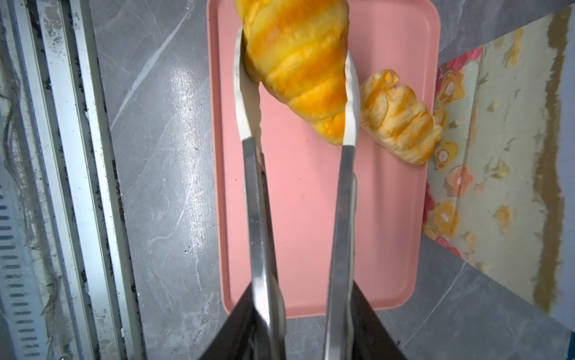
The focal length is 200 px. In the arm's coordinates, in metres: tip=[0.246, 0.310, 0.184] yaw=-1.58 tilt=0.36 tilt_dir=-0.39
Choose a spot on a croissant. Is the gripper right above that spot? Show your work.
Croissant: at (398, 121)
Going straight down, the gripper lands at: (280, 197)
Offset right in the image ≈ 0.124 m
Offset up in the image ≈ 0.085 m
Image right, in the arm's axes = (cos(yaw), sin(yaw)) = (cos(-1.58), sin(-1.58)) = (-0.009, -1.000)
Image up, in the arm's axes = (-sin(yaw), cos(yaw)) = (1.000, -0.009)
Move = offset right * image right + offset up * image up = 0.124 * (-0.009, -1.000) + 0.085 * (1.000, -0.009) = (0.084, -0.125) m
Goal = tip + move = (0.246, 0.310) + (0.084, -0.125) = (0.330, 0.185) m
Length of the move = sqrt(0.084^2 + (-0.125)^2) = 0.151 m
Lined up (within 0.02 m)? 0.151 >= 0.02, so no
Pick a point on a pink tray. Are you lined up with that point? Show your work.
Pink tray: at (394, 28)
Going straight down, the gripper lands at: (280, 197)
Offset right in the image ≈ 0.139 m
Offset up in the image ≈ 0.194 m
Image right, in the arm's axes = (cos(yaw), sin(yaw)) = (cos(-1.58), sin(-1.58)) = (-0.009, -1.000)
Image up, in the arm's axes = (-sin(yaw), cos(yaw)) = (1.000, -0.009)
Move = offset right * image right + offset up * image up = 0.139 * (-0.009, -1.000) + 0.194 * (1.000, -0.009) = (0.193, -0.141) m
Goal = tip + move = (0.246, 0.310) + (0.193, -0.141) = (0.439, 0.169) m
Length of the move = sqrt(0.193^2 + (-0.141)^2) = 0.239 m
Lined up (within 0.02 m)? 0.239 >= 0.02, so no
